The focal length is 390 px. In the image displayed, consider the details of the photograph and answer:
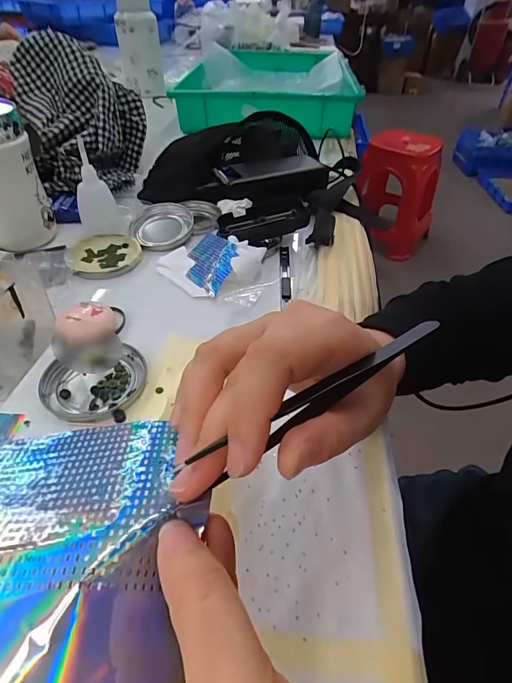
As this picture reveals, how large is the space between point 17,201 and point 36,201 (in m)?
0.02

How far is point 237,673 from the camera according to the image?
4.01 inches

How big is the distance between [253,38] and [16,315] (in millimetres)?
1482

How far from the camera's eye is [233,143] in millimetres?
655

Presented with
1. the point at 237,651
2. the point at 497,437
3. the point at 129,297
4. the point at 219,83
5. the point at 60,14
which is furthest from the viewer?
the point at 60,14

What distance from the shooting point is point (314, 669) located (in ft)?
0.63

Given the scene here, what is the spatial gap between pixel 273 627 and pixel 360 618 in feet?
0.15

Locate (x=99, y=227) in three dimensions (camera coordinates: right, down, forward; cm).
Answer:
(-19.8, -14.4, 49.2)

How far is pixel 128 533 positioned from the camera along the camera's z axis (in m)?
0.14

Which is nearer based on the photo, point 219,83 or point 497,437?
point 497,437

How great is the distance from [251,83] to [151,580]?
1.28 meters

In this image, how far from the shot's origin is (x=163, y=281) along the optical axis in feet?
1.37

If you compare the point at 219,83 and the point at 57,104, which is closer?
the point at 57,104

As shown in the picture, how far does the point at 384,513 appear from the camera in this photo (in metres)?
0.25

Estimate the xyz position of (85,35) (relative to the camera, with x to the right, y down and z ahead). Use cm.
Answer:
(-77.0, -138.3, 176.8)

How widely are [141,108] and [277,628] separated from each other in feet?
2.14

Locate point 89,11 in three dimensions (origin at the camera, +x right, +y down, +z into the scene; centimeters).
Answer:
(-68.9, -136.6, 161.9)

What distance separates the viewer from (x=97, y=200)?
1.529 feet

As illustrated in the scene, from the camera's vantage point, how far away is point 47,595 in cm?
12.0

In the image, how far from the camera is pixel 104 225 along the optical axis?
0.49 m

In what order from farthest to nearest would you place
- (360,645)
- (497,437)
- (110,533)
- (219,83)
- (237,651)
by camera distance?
(219,83) → (497,437) → (360,645) → (110,533) → (237,651)

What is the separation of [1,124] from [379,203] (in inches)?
81.77
